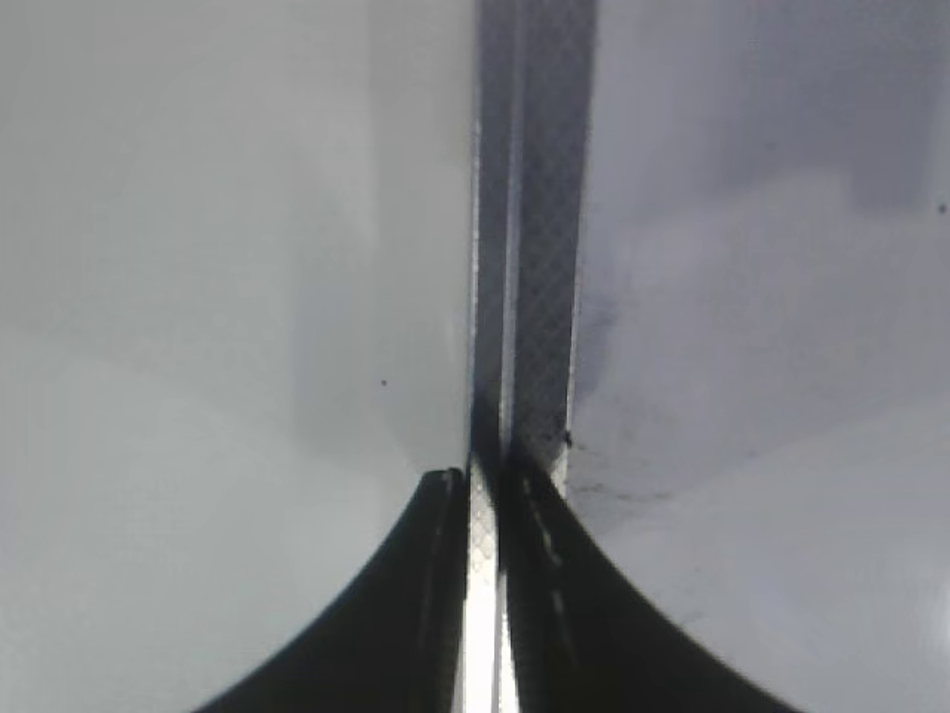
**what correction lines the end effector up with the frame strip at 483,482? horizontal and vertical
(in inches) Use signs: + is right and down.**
[-0.1, -0.2]

